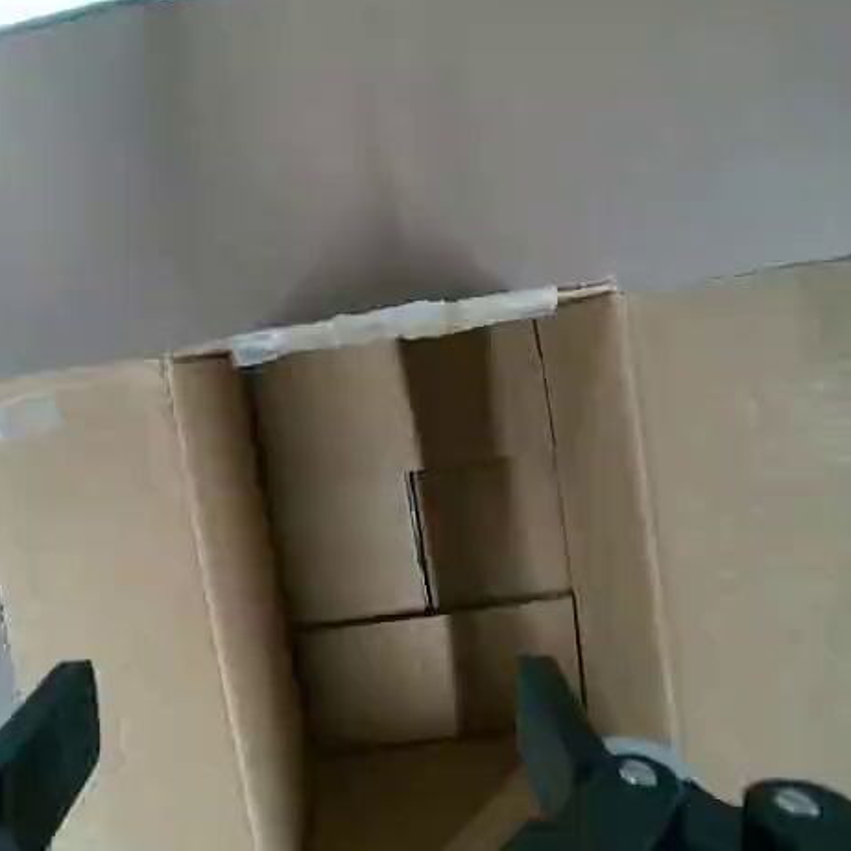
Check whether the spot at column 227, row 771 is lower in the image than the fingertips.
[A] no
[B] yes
[B] yes
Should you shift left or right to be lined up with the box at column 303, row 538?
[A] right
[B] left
[B] left
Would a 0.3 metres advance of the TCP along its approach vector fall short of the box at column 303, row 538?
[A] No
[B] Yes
[B] Yes
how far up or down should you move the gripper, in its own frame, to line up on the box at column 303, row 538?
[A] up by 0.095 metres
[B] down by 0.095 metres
[B] down by 0.095 metres
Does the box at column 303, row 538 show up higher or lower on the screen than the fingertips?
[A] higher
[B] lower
[A] higher
